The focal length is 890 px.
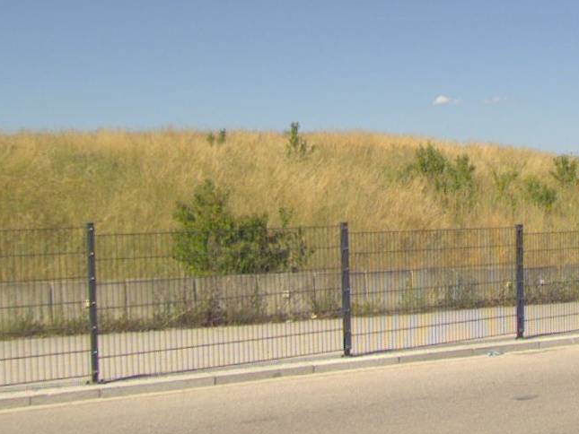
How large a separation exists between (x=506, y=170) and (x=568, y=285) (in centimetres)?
1289

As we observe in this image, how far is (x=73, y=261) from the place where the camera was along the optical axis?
16.7 meters

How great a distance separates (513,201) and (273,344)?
60.7ft

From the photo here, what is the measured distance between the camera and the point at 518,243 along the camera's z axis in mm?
22710

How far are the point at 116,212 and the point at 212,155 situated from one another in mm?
6619

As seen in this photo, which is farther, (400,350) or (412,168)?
(412,168)

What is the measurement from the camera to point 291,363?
8.46 meters

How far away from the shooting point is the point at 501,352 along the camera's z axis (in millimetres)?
9622

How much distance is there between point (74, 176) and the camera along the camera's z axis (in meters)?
22.1

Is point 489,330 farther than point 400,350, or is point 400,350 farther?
point 489,330

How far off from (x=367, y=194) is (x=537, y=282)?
7.45m

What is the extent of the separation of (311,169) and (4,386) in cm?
1859

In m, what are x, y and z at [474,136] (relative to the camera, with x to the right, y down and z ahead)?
(8.80, -3.69, 41.57)

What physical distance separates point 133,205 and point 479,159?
14838 mm

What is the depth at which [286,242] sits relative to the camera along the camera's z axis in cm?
1707

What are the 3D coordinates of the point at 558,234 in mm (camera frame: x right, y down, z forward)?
(7862, 487, 25200)

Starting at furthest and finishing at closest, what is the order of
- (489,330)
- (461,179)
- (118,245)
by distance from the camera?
1. (461,179)
2. (118,245)
3. (489,330)

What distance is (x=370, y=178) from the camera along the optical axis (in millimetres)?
25625

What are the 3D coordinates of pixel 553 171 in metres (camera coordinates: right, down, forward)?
(10.37, -1.71, 33.92)

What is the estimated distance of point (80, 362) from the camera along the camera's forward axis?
9.47m

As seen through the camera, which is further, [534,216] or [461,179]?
[461,179]

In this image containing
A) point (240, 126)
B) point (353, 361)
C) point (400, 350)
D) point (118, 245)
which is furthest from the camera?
point (240, 126)

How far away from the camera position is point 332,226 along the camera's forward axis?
69.6 feet
